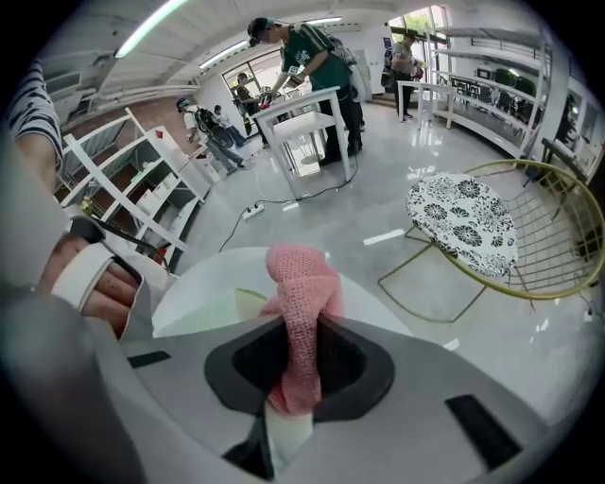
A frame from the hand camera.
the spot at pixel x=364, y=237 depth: 0.91 m
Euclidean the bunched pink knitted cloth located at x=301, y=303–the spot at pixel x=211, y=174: 3.49 m
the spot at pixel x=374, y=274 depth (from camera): 0.76 m
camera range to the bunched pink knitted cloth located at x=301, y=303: 0.09 m
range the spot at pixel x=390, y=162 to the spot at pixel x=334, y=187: 0.72 m
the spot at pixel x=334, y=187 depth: 1.27 m
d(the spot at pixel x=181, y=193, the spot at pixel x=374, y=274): 2.81 m
